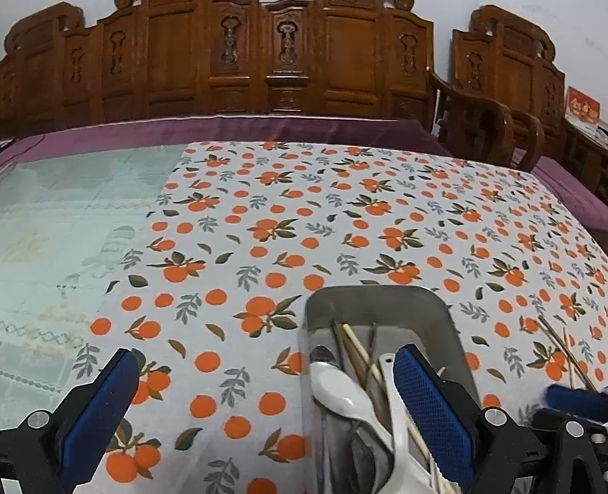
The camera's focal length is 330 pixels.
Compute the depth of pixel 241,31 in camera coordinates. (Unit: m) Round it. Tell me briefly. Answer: Pixel 241,31 sits 1.05 meters from the camera.
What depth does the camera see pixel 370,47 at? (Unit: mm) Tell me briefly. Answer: The z-distance from the camera to pixel 370,47 is 1096 millimeters.
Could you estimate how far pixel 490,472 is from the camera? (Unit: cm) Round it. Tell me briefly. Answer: Looking through the camera, pixel 490,472 is about 5 centimeters away.
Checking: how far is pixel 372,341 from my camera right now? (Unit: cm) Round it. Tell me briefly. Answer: Pixel 372,341 lies at roughly 28 centimeters from the camera.
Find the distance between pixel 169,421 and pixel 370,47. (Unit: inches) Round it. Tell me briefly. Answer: Measured point to point, pixel 169,421 and pixel 370,47 are 52 inches apart.
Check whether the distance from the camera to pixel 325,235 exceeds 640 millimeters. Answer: No.
